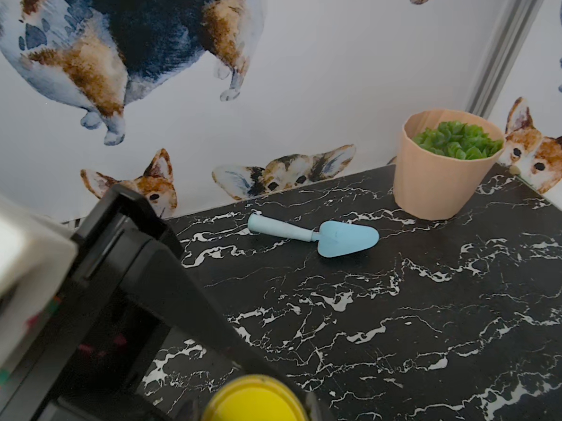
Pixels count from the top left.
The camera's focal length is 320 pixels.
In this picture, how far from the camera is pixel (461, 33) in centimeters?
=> 56.9 centimeters.
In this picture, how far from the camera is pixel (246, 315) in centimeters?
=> 40.9 centimeters.
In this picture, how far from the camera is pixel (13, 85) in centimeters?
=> 39.6 centimeters.
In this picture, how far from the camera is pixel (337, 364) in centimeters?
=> 36.7 centimeters.
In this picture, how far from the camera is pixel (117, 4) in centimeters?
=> 38.9 centimeters.
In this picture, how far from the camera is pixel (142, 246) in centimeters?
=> 10.5 centimeters.
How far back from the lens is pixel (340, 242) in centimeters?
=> 48.1 centimeters.
